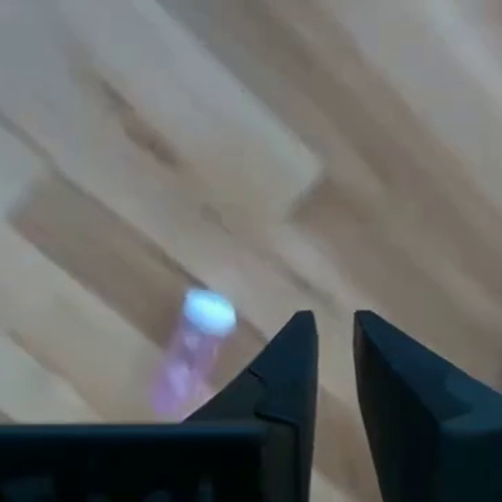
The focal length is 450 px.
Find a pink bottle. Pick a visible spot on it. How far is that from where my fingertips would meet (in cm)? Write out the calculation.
Where the fingertips would meet: at (340, 328), depth ≈ 10.9 cm
Pink bottle: at (207, 325), depth ≈ 24.9 cm
Forward = object depth − fingertip depth = 24.9 − 10.9 = 14.0 cm
Right of the fingertips ≈ -6.0 cm
Down from the fingertips ≈ 2.2 cm
Total distance = √(forward² + right² + down²) = √(14.0² + (-6.0)² + 2.2²) = 15.4 cm
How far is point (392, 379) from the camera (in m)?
0.075
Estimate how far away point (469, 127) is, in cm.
23.6
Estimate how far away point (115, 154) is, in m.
0.225
